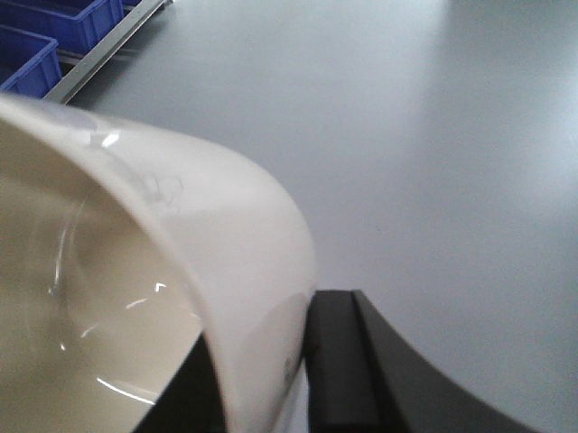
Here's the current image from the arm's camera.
i need the depth for the white bin at (217,217)
Answer in meters. Round it. Digits only.
0.1
The spot at pixel (522,247) or the spot at pixel (129,79): which one is farther away from the camera?
spot at pixel (129,79)
Say the depth of the spot at pixel (259,134). Answer in meters. Round it. Digits only.
1.7
The spot at pixel (201,91) — depth (meters)? Round it. Digits only.
1.9
I need to know which of the spot at pixel (225,227) and the spot at pixel (116,64) is farther from the camera.
spot at pixel (116,64)
Based on this photo, what's the distance between the white bin at (217,217) and the spot at pixel (259,134) (meters)? Round it. Digits only.
1.7
Calculate the distance from the spot at pixel (116,64) to the spot at pixel (201,91). Answer in meters. Round it. Digits only.
0.5
